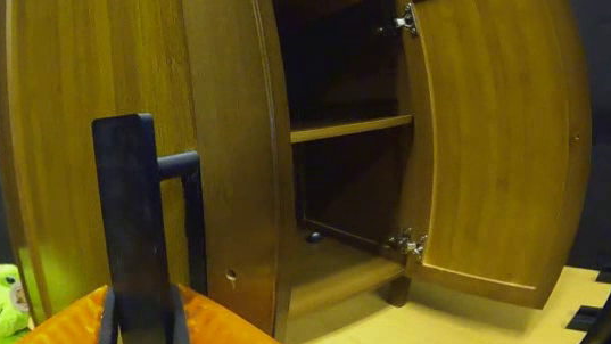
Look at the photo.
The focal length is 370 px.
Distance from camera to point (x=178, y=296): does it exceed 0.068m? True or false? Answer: True
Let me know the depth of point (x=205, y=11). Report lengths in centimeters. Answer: 12.4cm
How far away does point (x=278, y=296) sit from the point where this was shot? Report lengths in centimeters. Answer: 14.6cm
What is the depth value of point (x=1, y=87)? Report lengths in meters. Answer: 0.212m
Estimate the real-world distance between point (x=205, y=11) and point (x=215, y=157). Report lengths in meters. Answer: 0.064m
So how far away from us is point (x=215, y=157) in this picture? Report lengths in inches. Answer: 5.3in
